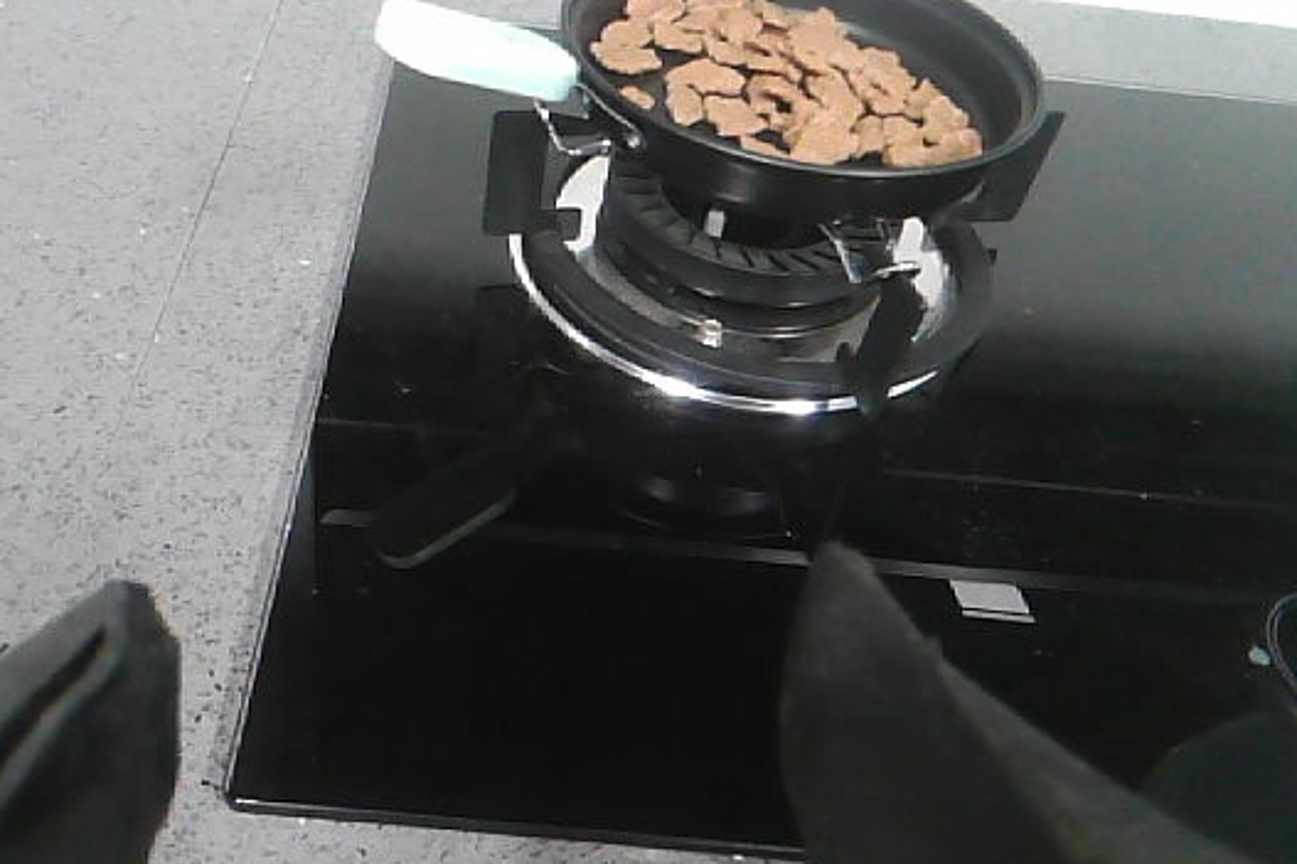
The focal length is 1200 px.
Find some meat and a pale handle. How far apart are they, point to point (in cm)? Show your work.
Meat: at (781, 72), depth ≈ 42.9 cm
Pale handle: at (473, 48), depth ≈ 33.2 cm
Difference across the image ≈ 10.8 cm
Depth difference = 42.9 - 33.2 = 9.7 cm
Distance = √(difference across the image² + depth difference²) = √(10.8² + 9.7²) = 14.5 cm
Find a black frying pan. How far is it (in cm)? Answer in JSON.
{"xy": [806, 116], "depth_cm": 40.8}
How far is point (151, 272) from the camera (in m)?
0.441
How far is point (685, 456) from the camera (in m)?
0.393
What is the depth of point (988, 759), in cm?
8.4
